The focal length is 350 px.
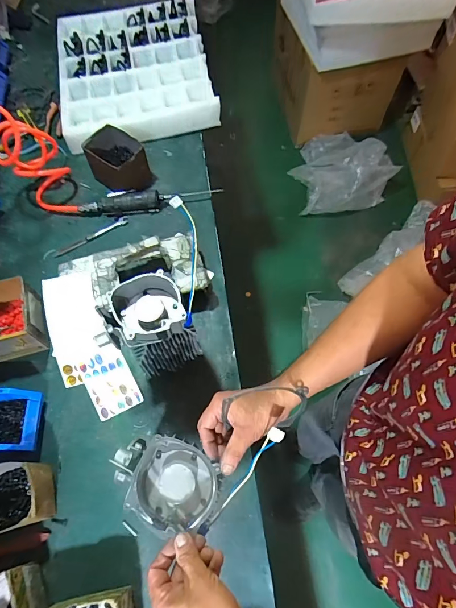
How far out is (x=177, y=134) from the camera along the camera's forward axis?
1044 millimetres

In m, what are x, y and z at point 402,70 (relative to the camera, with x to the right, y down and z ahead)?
(0.835, -1.107, 1.926)

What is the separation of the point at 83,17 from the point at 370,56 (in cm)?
122.2

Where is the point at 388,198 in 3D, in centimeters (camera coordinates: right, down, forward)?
(83.9, -53.7, 201.8)

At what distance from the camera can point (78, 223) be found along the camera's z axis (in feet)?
2.98

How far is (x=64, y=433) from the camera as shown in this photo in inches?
26.47

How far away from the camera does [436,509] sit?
24.4cm

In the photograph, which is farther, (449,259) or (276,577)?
(276,577)

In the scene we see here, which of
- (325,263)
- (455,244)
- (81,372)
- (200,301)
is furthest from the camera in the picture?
(325,263)

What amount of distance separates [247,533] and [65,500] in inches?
13.73

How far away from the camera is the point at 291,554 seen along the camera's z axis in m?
1.19

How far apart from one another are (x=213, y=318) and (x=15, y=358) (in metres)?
0.44

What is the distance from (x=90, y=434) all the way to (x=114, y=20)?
1.17 m

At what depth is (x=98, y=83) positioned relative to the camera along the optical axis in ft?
3.38

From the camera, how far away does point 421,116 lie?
80.99 inches

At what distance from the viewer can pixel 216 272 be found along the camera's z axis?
0.85 m

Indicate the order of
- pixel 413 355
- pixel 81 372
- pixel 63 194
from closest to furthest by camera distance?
1. pixel 413 355
2. pixel 81 372
3. pixel 63 194

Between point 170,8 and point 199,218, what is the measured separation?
711 mm

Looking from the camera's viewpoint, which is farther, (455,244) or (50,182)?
(50,182)

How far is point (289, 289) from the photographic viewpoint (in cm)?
164.7

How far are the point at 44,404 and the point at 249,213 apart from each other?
136.5 cm

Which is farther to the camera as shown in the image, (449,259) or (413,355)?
(449,259)

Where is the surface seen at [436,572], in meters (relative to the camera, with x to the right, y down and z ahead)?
(0.152, 0.198, 0.246)
